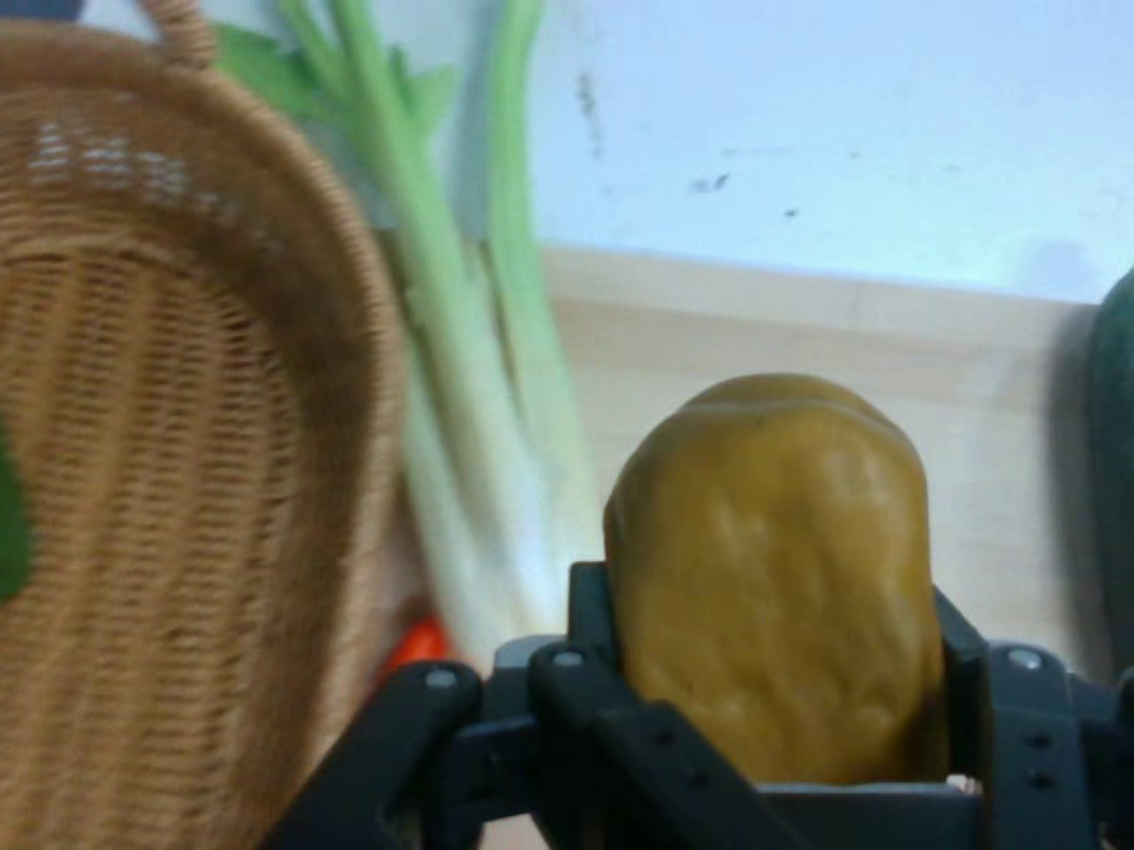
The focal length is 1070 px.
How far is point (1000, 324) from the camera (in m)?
0.407
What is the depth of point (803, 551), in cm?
14.1
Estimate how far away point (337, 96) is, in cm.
39.3
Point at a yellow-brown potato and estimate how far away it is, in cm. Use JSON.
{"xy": [769, 521], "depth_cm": 14.3}
